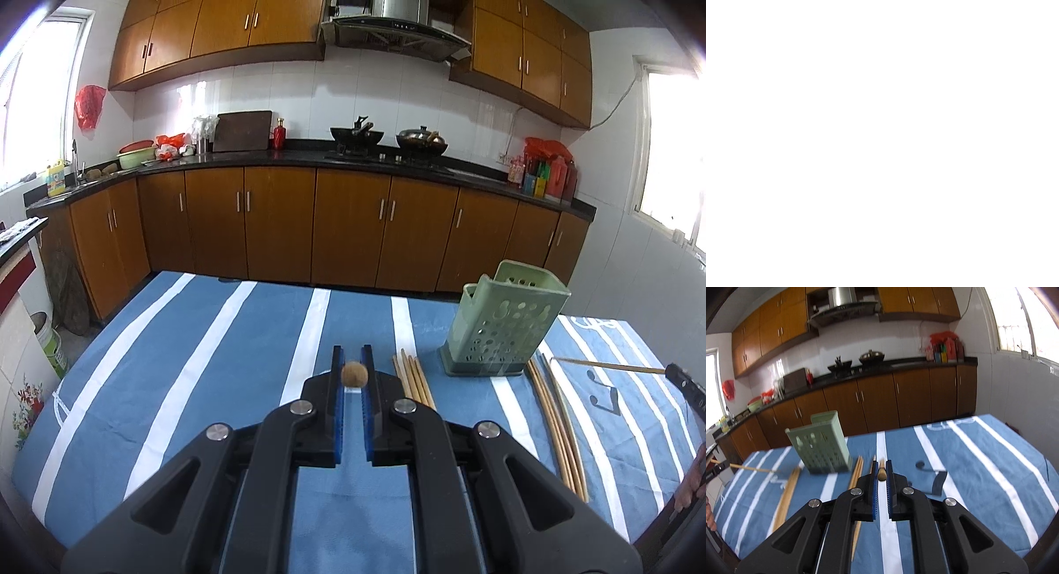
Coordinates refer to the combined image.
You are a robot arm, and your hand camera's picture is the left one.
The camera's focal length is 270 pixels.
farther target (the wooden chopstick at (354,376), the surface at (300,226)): the surface at (300,226)
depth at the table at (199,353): 0.302 metres
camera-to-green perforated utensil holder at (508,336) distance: 0.288 metres
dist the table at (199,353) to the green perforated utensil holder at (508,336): 0.387 metres
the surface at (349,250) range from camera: 1.481 metres
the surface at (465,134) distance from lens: 1.629 metres
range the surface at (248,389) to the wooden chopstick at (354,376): 0.210 metres
